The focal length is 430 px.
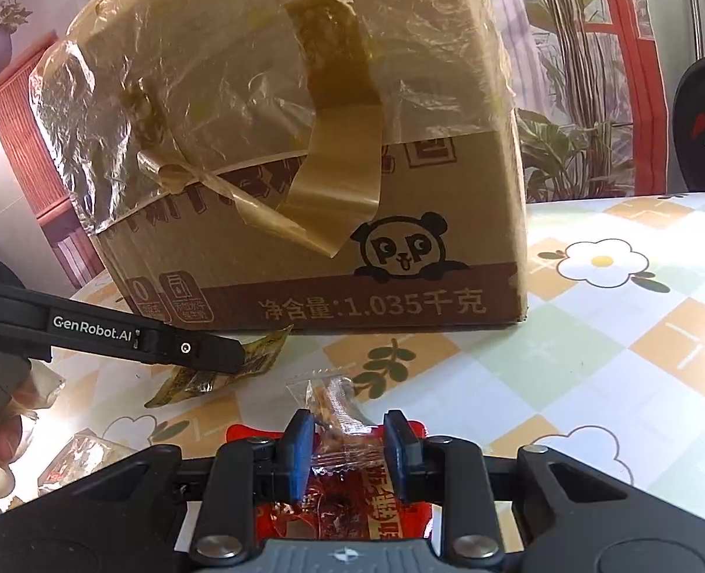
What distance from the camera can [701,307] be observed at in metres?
0.165

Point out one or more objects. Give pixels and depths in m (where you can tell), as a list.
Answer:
- red packet (350, 513): 0.117 m
- clear-wrapped snack (334, 415)

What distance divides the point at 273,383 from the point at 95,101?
0.647 feet

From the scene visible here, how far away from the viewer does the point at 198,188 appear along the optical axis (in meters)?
0.221

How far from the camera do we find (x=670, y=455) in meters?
0.115

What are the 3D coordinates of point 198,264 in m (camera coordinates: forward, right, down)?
(0.255, -0.094, -0.014)

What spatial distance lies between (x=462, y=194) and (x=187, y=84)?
0.456ft

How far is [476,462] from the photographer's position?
0.082 meters

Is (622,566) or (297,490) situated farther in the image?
(297,490)

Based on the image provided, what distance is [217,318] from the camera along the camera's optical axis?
0.278 meters

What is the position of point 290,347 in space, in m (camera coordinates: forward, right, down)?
(0.250, -0.036, 0.035)

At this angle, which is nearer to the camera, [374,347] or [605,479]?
[605,479]

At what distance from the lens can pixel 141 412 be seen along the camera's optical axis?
238mm

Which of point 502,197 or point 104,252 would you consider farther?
point 104,252

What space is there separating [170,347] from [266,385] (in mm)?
64

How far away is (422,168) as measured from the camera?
176 mm

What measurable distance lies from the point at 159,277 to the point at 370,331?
0.149 m

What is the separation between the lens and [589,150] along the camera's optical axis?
70.9cm
